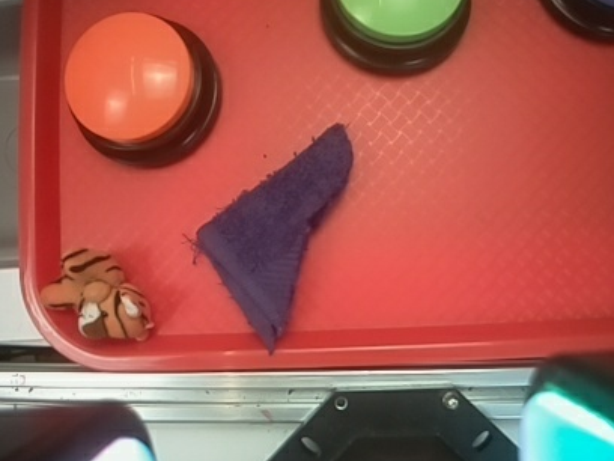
Q1. Depth estimate for the spot at pixel (250, 140), please. Round it.
A1. The camera is 29 cm from the spot at pixel (250, 140).

Q2. Compare the depth of the spot at pixel (62, 26) and the spot at pixel (462, 387). Which is farther?
A2. Looks like the spot at pixel (62, 26).

Q3. What's the camera's distance to the spot at pixel (455, 338)? Round it.
A3. Close to 27 cm.

